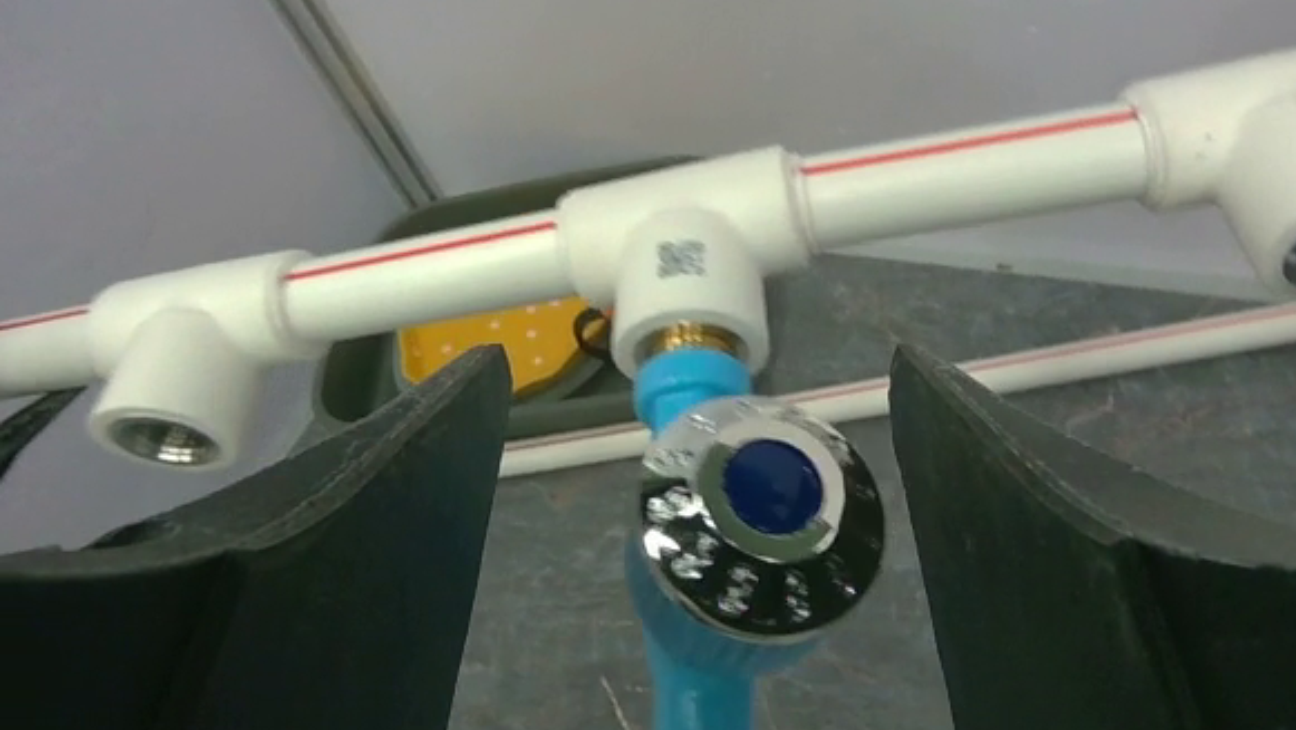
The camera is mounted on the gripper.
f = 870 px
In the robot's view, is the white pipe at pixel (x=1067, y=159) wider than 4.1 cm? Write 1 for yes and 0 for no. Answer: 0
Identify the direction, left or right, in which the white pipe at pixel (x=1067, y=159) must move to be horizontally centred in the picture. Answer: left
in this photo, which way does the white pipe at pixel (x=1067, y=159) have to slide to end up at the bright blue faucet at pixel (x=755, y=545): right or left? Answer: left
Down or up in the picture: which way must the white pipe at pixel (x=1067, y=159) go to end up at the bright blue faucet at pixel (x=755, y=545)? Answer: down
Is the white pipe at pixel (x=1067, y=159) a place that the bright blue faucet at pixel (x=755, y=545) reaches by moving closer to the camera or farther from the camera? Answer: farther
